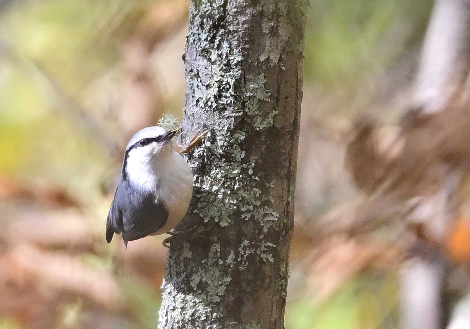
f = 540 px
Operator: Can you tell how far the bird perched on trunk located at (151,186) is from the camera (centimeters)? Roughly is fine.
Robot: roughly 42 cm
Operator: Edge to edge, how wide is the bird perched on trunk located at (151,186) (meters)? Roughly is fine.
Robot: roughly 0.06 m
